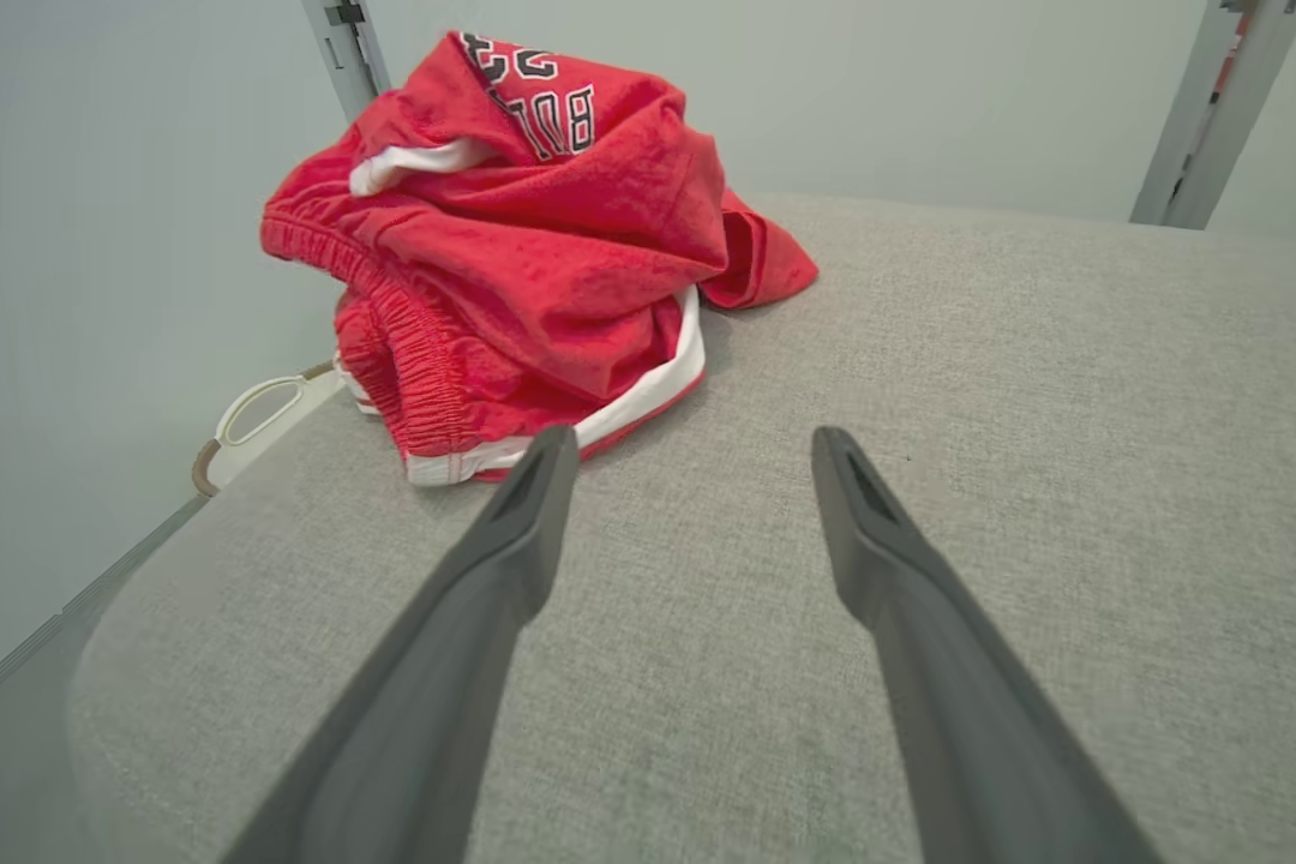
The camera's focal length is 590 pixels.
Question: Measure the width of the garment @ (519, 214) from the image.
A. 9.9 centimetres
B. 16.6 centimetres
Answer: B. 16.6 centimetres

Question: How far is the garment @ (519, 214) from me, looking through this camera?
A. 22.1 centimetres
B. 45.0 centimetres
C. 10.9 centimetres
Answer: A. 22.1 centimetres

